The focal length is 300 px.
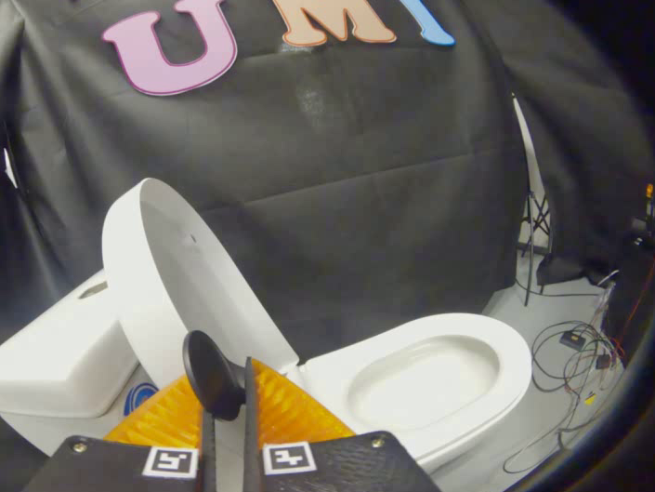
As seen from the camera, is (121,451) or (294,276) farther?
(294,276)

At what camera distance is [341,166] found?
720 millimetres

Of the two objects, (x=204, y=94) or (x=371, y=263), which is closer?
(x=204, y=94)

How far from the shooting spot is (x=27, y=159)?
1.368ft

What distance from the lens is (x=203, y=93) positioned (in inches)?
22.76

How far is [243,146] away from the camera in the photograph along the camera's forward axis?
2.100 ft

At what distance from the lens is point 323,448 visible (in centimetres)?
6.9

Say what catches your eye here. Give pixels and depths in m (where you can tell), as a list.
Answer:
- tank [59, 359]
- toilet bowl [425, 383]
- thin stand leg [530, 247]
- pale floor [543, 424]
- toilet lid [176, 275]
- black cloth wall [371, 182]: 0.750 m

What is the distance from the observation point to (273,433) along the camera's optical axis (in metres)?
0.080

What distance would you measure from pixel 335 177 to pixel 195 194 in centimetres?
33.5

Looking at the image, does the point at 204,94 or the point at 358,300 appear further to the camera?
the point at 358,300

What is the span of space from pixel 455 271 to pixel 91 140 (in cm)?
107.0

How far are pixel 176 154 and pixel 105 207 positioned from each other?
0.722ft

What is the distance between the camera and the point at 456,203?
830mm

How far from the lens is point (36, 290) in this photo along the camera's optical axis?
0.446 meters

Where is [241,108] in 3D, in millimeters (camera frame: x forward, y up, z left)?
(615, 365, 175)

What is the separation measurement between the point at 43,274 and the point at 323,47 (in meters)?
0.946

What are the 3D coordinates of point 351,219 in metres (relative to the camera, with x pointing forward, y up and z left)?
(0.757, 0.075, -0.062)
